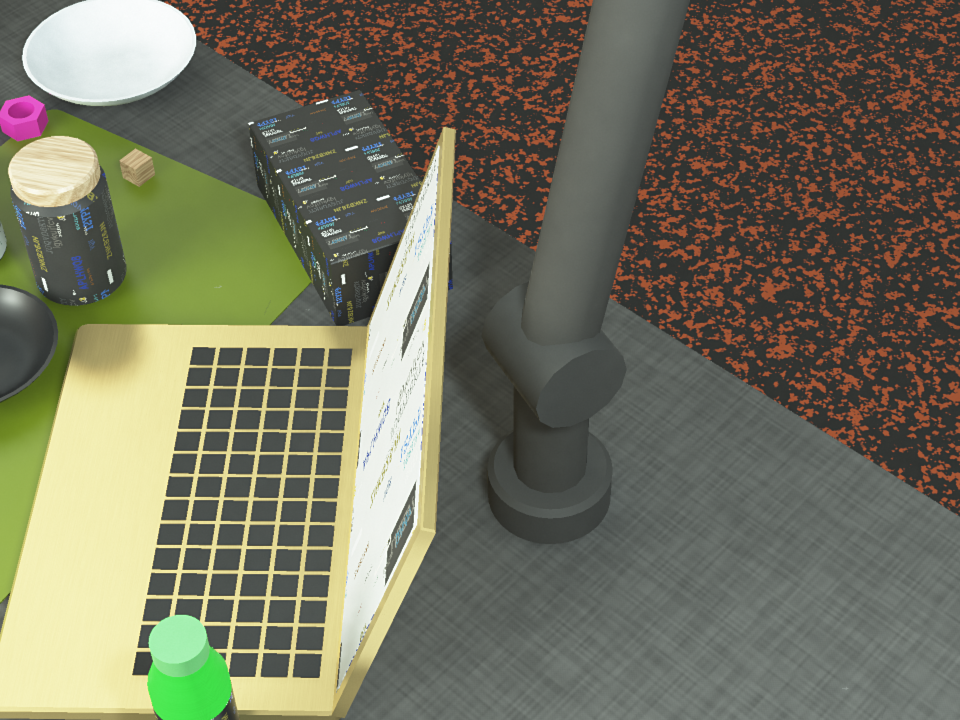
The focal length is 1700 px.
Range to the bowl at [109, 51] (m)? Roughly is fine.
Answer: around 1.4 metres
From this vantage point, how far off is point [612, 378] (m)? Roughly is fine.
Answer: around 1.0 metres
Can you estimate how far the block at [137, 167] is from the bottle at [188, 674] (m)? Roughly is fine.
Answer: around 0.5 metres
The block at [137, 167] is how far from the camera (m)? Roughly is fine.
Answer: around 1.3 metres
Hey, which is nearer the camera, point [356, 201] or the bottle at [188, 674]?
Answer: the bottle at [188, 674]
delta depth point [886, 396] vs the nut at [23, 118] (m)? Roughly is fine.
Answer: around 0.9 metres
